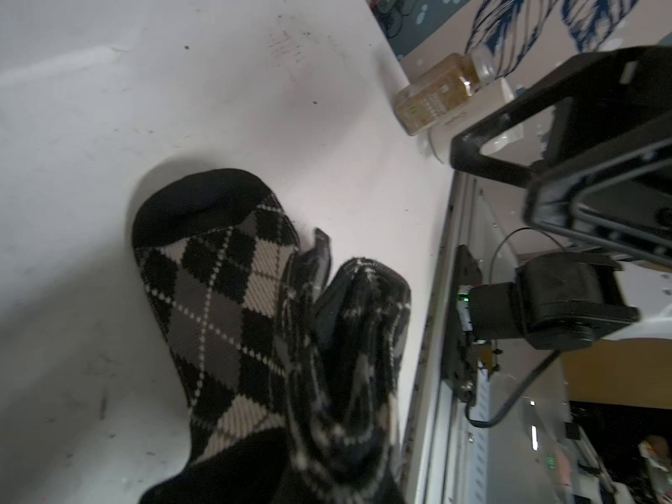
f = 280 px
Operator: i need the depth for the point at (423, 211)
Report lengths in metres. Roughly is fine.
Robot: Maybe 0.37 metres.
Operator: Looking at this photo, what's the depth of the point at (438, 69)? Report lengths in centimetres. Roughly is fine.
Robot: About 34 centimetres from the camera.
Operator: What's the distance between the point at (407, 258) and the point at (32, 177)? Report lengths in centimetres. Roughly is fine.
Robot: Straight line: 29 centimetres.
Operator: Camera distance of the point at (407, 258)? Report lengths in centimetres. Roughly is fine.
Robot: Roughly 32 centimetres from the viewpoint.
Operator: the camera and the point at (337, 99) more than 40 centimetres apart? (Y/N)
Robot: N.
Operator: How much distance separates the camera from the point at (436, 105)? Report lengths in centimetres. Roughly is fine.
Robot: The depth is 35 centimetres.
